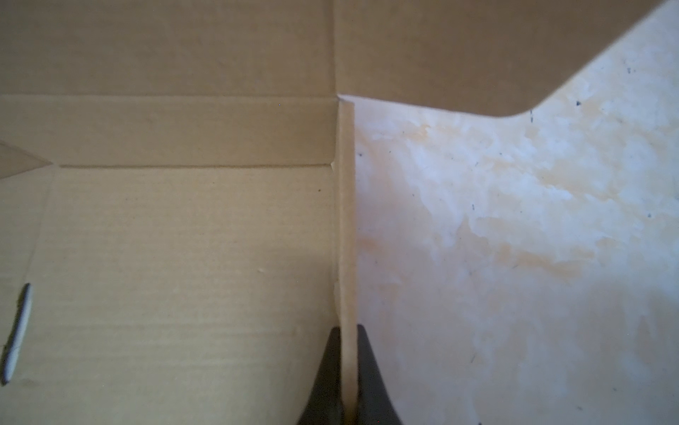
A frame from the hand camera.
In this picture, how far from the camera is the point at (416, 366)? No need to be exact. Use a full sentence. Relative to the camera, the point at (416, 366) sits at a depth of 117 mm.
camera to the point at (439, 177) distance pls
No need to be exact. Use a full sentence. Along the camera's viewing axis, the point at (439, 177) is 142 mm out.
For this image, is the camera closer to the point at (225, 86) or not, when compared with the point at (429, 272)? (Y/N) Y
How far are the point at (225, 86) and the point at (416, 366) from each other? No need to be exact. Use a full sentence. The segment joining the point at (225, 86) and the point at (416, 366) has a length of 137 mm.
Calculate the distance from the point at (166, 92) to the point at (429, 272). No need to be exact. Use a full sentence. A straight line from the point at (166, 92) to the point at (429, 272) would be 132 mm long.
